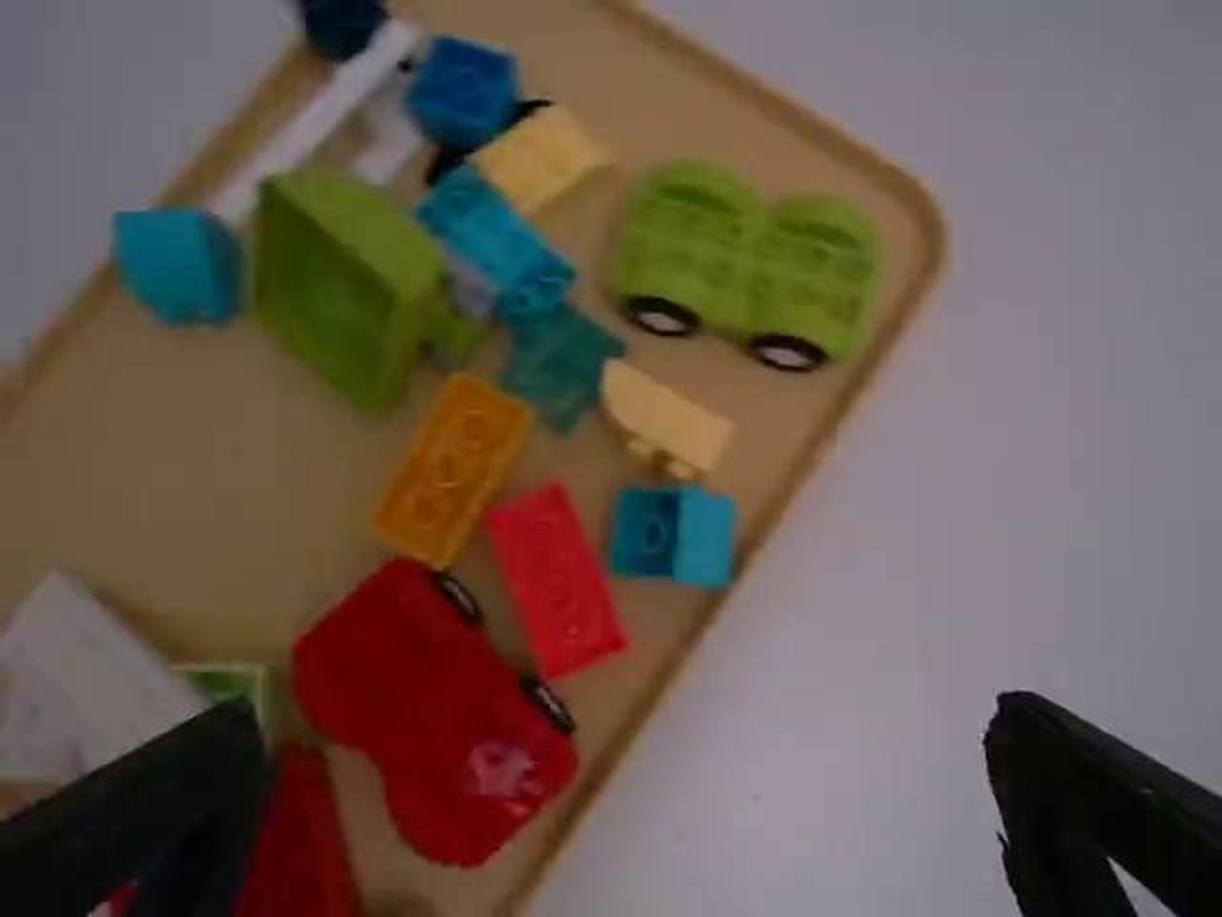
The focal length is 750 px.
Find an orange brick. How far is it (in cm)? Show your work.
Location: (453, 469)
Edge pixels: (408, 556), (499, 390)
Size in pixels = √((499 − 408)² + (556 − 390)²) = 189 px
Real size ≈ 6.5 cm
Depth = focal length × real size / size in pixels = 750 × 6.5 / 189 = 25.8 cm
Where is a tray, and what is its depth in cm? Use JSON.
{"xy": [113, 461], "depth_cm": 28.0}
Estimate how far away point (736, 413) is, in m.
0.29
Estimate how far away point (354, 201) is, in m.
0.24
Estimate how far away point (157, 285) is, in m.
0.27
